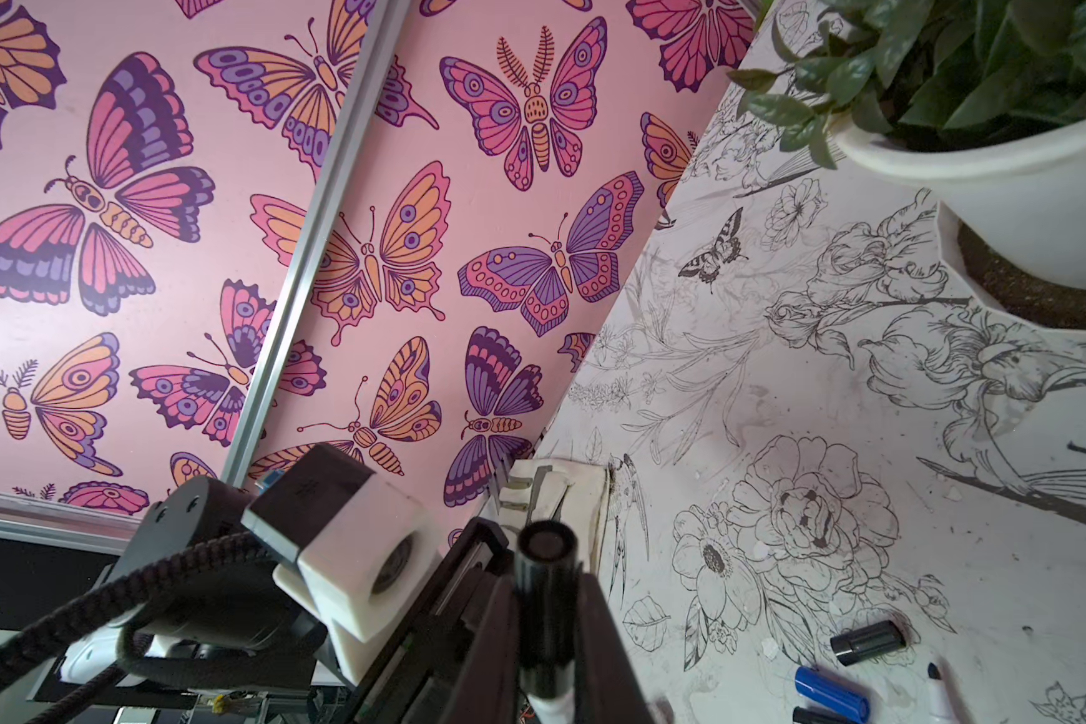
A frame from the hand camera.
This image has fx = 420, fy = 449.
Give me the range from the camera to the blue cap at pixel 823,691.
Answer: 24.2 cm, roughly.
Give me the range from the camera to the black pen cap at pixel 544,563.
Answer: 7.7 cm, roughly.
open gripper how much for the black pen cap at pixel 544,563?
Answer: I'd say 1.1 cm.
